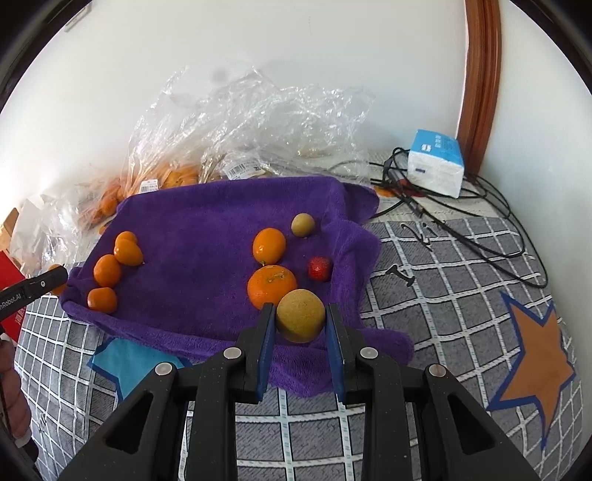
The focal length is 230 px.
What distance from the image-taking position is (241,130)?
0.315 m

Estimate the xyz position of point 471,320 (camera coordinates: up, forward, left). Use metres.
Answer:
(-0.065, 0.164, -0.161)

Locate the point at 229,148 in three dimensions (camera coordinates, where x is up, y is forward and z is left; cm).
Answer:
(16.2, 31.9, 11.2)

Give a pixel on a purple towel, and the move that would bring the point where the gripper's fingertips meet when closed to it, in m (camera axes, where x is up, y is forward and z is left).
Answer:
[207,222], offset (0.075, 0.148, 0.121)

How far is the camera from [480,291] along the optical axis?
182mm

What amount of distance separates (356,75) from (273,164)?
0.759 feet

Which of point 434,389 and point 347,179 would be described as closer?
point 434,389

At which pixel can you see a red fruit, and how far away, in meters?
[320,268], 0.198 meters

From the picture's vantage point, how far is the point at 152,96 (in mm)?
284

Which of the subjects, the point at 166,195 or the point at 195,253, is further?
the point at 166,195

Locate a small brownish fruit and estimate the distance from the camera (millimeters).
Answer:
(302,225), 236 millimeters

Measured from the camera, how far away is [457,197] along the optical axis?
0.921ft

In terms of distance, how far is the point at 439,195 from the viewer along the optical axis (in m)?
0.296

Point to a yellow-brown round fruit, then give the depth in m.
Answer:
(300,315), 0.106 m

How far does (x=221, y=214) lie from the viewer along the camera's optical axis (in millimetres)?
284

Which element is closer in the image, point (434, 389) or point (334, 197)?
point (434, 389)

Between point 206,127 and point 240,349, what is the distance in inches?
14.61

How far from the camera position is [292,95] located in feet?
0.886

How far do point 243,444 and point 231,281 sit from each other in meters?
0.151

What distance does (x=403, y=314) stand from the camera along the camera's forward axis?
0.580ft

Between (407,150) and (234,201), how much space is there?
35.8 centimetres
